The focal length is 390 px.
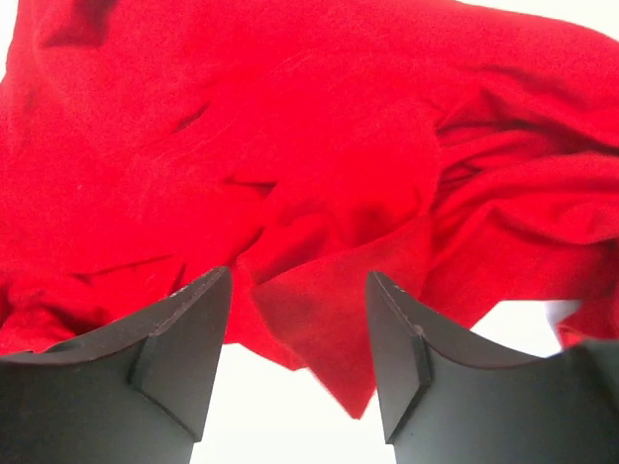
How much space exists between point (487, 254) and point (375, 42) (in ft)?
0.402

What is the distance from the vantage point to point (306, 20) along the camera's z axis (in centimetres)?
20.3

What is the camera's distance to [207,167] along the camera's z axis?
0.698ft

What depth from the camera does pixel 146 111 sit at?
0.225m

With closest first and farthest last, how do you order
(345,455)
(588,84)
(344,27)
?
(588,84) → (344,27) → (345,455)

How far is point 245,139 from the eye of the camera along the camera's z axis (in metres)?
0.212

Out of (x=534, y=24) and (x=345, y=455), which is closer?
(x=534, y=24)

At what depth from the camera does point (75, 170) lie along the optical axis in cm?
24.3

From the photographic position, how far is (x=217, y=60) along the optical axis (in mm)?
215

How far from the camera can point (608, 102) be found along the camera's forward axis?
170mm

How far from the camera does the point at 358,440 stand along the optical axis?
0.809 feet

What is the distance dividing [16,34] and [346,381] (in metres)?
0.280

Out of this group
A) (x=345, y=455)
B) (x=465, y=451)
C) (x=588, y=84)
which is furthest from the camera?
(x=345, y=455)

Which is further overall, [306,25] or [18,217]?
[18,217]

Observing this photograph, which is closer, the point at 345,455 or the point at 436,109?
the point at 436,109

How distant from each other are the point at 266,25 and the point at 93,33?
10.4 cm

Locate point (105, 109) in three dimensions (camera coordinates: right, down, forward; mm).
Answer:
(-121, -73, 229)

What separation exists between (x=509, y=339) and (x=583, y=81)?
0.137 metres

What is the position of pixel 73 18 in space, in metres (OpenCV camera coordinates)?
(-0.134, -0.121, 0.221)

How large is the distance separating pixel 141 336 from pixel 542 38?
8.10 inches

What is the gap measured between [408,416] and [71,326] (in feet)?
0.839

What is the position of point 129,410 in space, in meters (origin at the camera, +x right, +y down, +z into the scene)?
(-0.033, 0.033, 0.070)

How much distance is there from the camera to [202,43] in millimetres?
215
